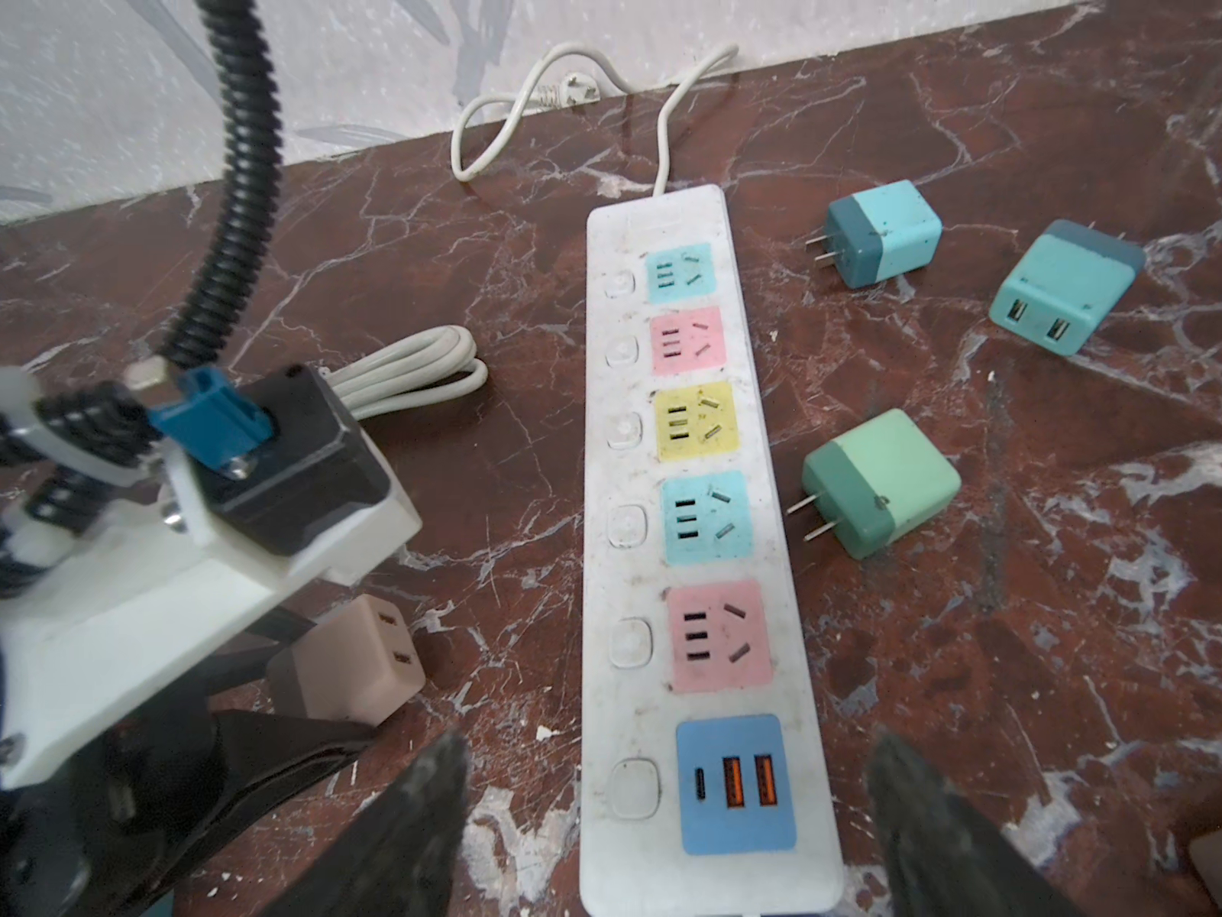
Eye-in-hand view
**Seen from behind a backlit sign showing this photo, does the teal plug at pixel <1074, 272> appear to the right or left of the green plug cube at pixel <881, 479>?**
left

**A speaker who always confuses left and right asks for 'the right one' of the white power strip and the teal plug in this picture. Which do they actually want, the teal plug or the white power strip?**
the white power strip

